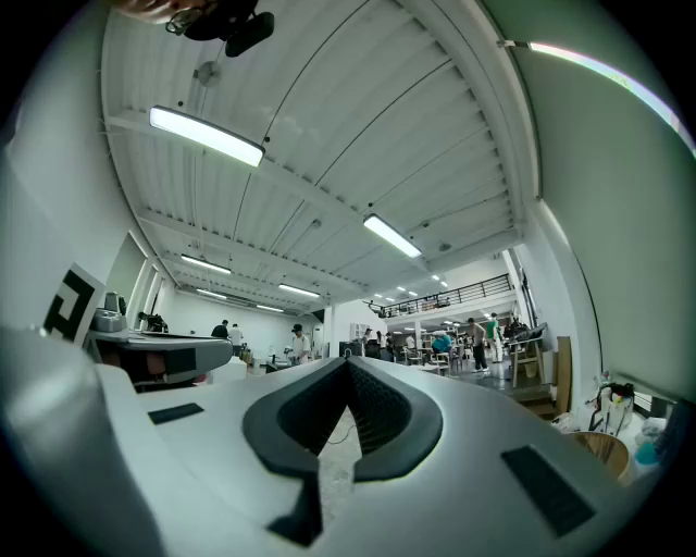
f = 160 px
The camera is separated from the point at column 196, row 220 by 213.9 centimeters.
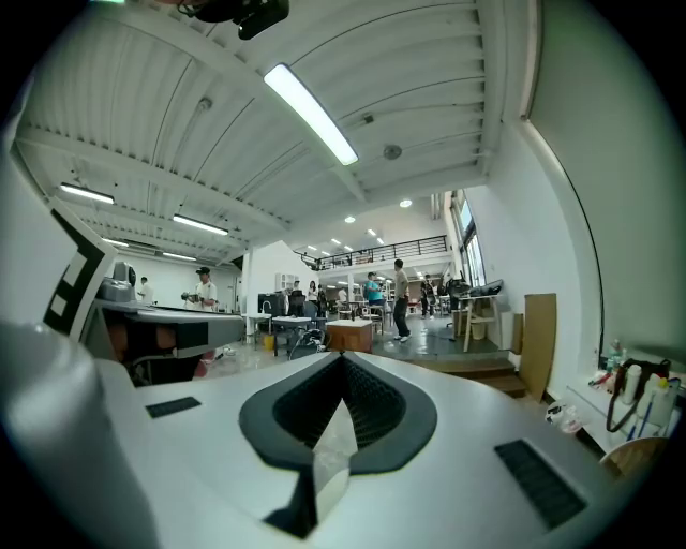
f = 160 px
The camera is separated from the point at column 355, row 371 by 9.4 centimeters.
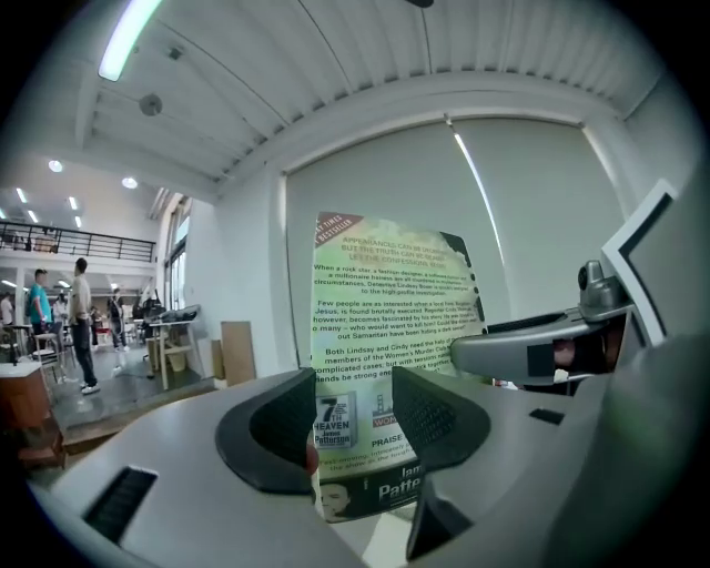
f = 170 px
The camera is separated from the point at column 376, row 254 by 11.9 centimeters.
